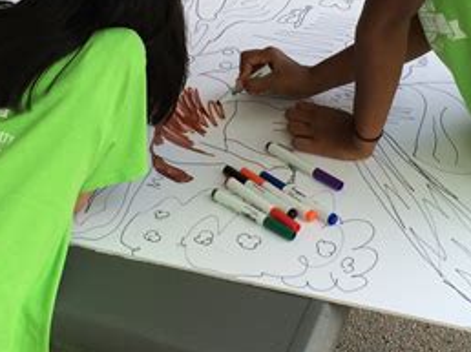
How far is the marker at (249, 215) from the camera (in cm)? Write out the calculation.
Edge pixels: (212, 191), (294, 238)
Actual size across the view ≈ 12.1 cm
Size in pixels = √((294 - 212)² + (238 - 191)²) = 95 px
Focal length ≈ 940 px
Depth = focal length · actual size / size in pixels = 940 · 12.1 / 95 = 119.7 cm
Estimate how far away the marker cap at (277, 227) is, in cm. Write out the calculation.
Edge pixels: (263, 219), (295, 238)
Actual size across the view ≈ 4.6 cm
Size in pixels = √((295 - 263)² + (238 - 219)²) = 37 px
Depth = focal length · actual size / size in pixels = 940 · 4.6 / 37 = 116.9 cm
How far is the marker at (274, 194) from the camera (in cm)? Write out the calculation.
Edge pixels: (240, 168), (300, 216)
Actual size across the view ≈ 10.0 cm
Size in pixels = √((300 - 240)² + (216 - 168)²) = 77 px
Depth = focal length · actual size / size in pixels = 940 · 10.0 / 77 = 122.1 cm
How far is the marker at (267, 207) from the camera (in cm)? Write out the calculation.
Edge pixels: (225, 180), (300, 229)
Actual size across the view ≈ 11.5 cm
Size in pixels = √((300 - 225)² + (229 - 180)²) = 90 px
Depth = focal length · actual size / size in pixels = 940 · 11.5 / 90 = 120.1 cm
